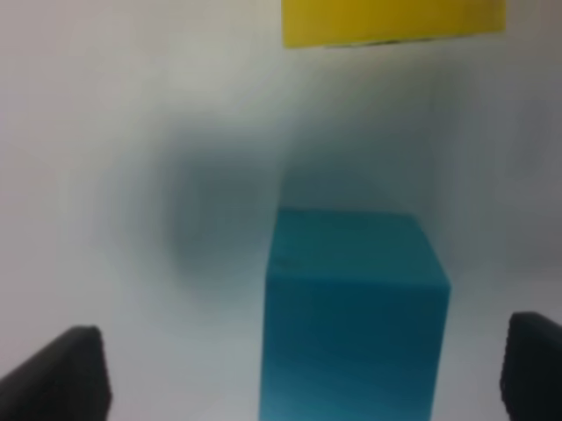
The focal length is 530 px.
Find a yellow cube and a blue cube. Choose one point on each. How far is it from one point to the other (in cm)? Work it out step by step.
Yellow cube: pixel (393, 18), depth ≈ 10.1 cm
Blue cube: pixel (351, 307), depth ≈ 11.5 cm
Difference across the image ≈ 5.7 cm
Depth difference = 11.5 − 10.1 = 1.4 cm
Distance = √(difference across the image² + depth difference²) = √(5.7² + 1.4²) = 5.9 cm
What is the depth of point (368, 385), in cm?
12.3
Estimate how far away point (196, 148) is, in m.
0.150
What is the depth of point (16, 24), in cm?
14.2
